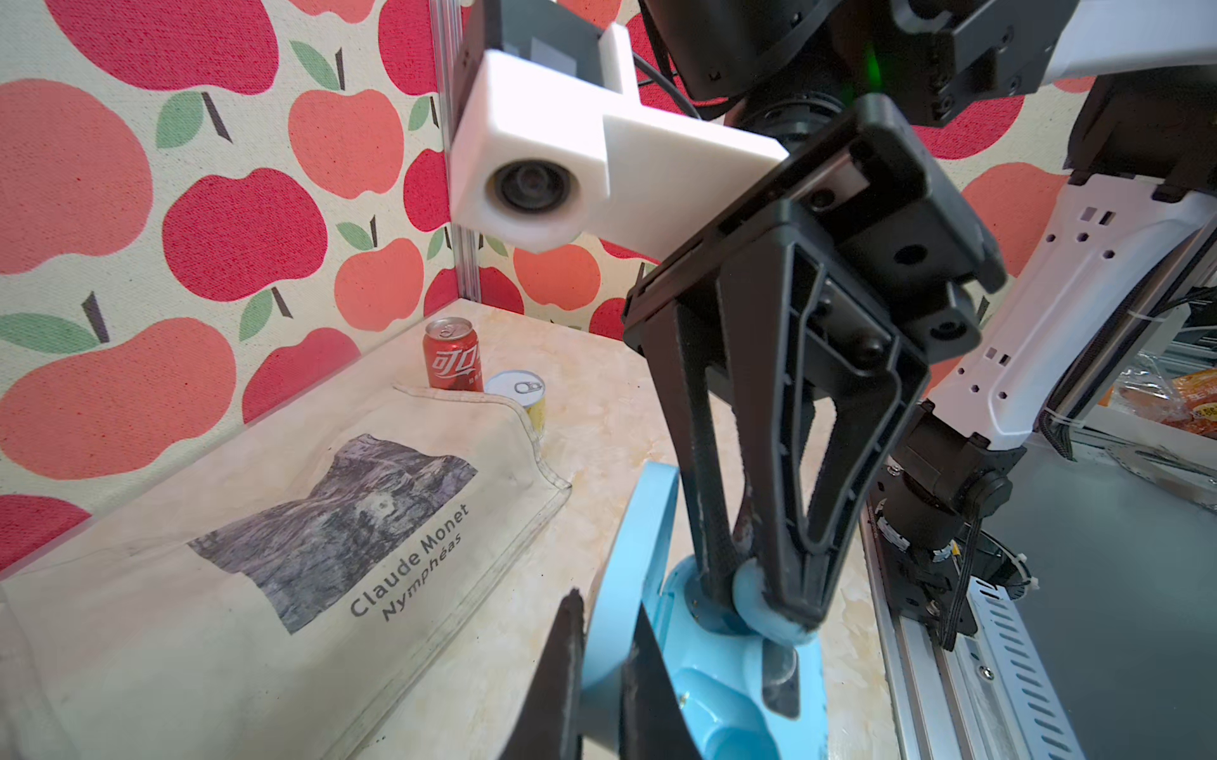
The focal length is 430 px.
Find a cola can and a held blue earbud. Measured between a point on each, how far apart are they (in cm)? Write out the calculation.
Cola can: at (454, 358), depth ~ 50.5 cm
Held blue earbud: at (750, 588), depth ~ 8.9 cm
Offset across the image ~ 21.2 cm
Depth offset = 50.5 - 8.9 = 41.6 cm
Straight-line distance = sqrt(offset across the image**2 + depth offset**2) = sqrt(21.2**2 + 41.6**2) = 46.7 cm
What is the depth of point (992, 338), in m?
0.343
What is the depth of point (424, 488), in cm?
36.5
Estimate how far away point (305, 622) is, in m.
0.274
